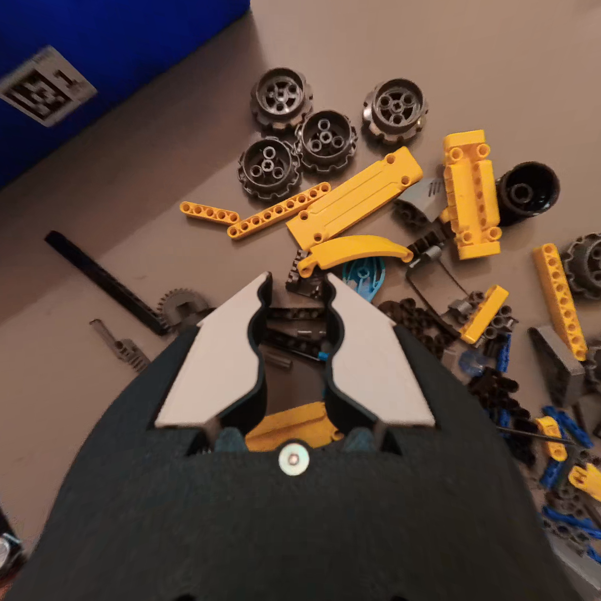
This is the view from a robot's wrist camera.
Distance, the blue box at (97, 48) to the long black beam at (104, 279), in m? Close to 0.130 m.
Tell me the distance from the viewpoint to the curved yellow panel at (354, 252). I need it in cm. Maybe 13.8 cm.
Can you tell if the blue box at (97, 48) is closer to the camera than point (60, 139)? Yes.
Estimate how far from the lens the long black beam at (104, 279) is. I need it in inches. The camera is 6.4 in from the long black beam at (104, 279).
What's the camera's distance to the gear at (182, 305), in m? The depth is 0.156 m.
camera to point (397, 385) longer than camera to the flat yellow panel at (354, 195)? No.
